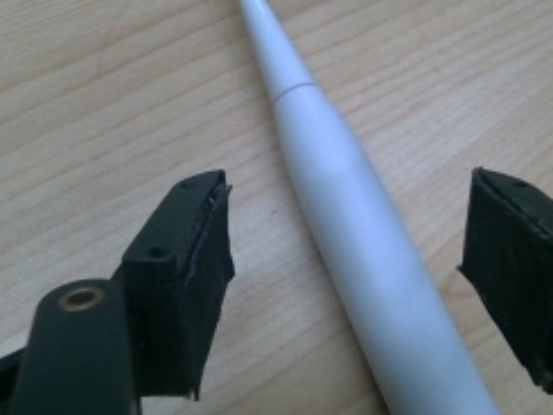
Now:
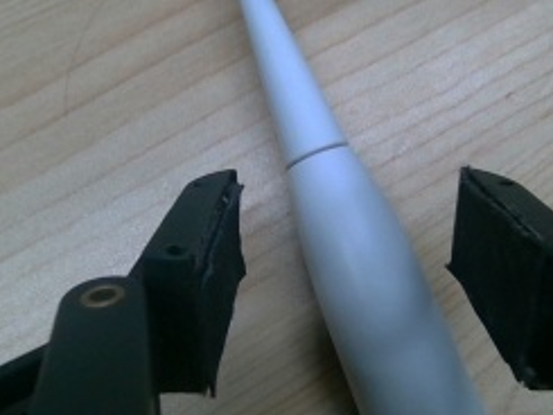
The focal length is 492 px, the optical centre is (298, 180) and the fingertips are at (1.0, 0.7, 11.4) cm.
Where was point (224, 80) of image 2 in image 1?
[224, 54]
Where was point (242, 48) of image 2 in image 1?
[239, 33]
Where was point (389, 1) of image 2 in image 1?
[345, 4]
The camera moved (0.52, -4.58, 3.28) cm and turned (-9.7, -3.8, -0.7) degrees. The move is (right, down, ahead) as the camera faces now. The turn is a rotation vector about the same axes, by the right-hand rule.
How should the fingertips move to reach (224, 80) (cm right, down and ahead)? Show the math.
Same point in image 1: (224, 54)
Lens distortion: small
Corrected for the turn = (224, 54) rotated by (9.7, 3.8, 0.7) degrees = (256, -39)
Parallax in y = -39 - 80 = -119 px
Pixels from centre = -39 - 180 = -219 px
Depth = (focal length × move down - pixels from centre × move ahead) / parallax = (492 × (-4.58) - (-219) × 3.28) / (-119) = (-2253.36 - (-718.32)) / (-119) = -1535.04 / (-119) = 12.9 cm
Right of the camera = (x - centre x) × depth / focal length = (224 - 298) × 12.9 / 492 = -1.9 cm
Down from the camera = (y - centre y) × depth / focal length = (80 - 180) × 12.9 / 492 = -2.6 cm
Offset = (right, down, depth) - fingertips = (-1.9, -2.6, 12.9) - (1.0, 0.7, 11.4) = (-2.9, -3.3, 1.5) cm
If I closed now, would that point be between the fingertips? no
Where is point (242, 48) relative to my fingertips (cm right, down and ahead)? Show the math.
Same point in image 1: (239, 33)
Lens distortion: small
Corrected for the turn = (239, 33) rotated by (9.7, 3.8, 0.7) degrees = (271, -63)
Parallax in y = -63 - 48 = -111 px
Pixels from centre = -63 - 180 = -243 px
Depth = (focal length × move down - pixels from centre × move ahead) / parallax = (492 × (-4.58) - (-243) × 3.28) / (-111) = (-2253.36 - (-797.04)) / (-111) = -1456.32 / (-111) = 13.1 cm
Right of the camera = (x - centre x) × depth / focal length = (242 - 298) × 13.1 / 492 = -1.5 cm
Down from the camera = (y - centre y) × depth / focal length = (48 - 180) × 13.1 / 492 = -3.5 cm
Offset = (right, down, depth) - fingertips = (-1.5, -3.5, 13.1) - (1.0, 0.7, 11.4) = (-2.5, -4.2, 1.7) cm
If I closed now, would that point be between the fingertips? no
